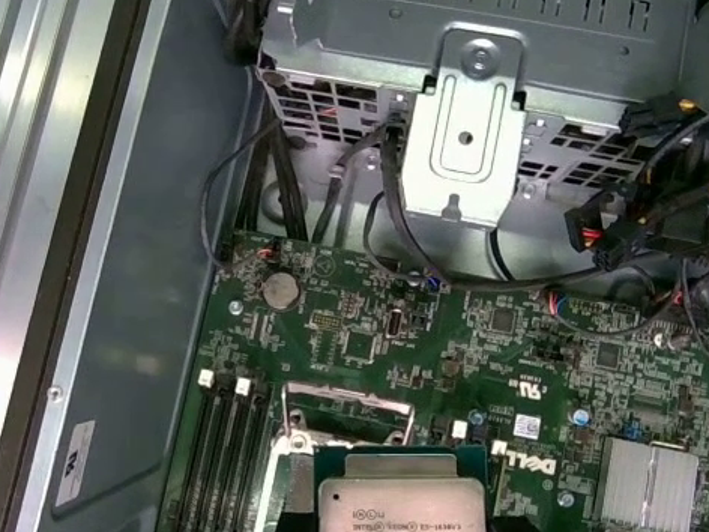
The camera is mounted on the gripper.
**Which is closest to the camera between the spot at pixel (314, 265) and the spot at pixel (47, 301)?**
The spot at pixel (47, 301).

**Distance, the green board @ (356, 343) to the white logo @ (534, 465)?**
11.4 cm.

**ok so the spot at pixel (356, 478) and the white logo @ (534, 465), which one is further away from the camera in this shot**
The white logo @ (534, 465).

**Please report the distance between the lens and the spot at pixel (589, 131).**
26.3 cm.

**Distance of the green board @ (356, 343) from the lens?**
32.8 cm.

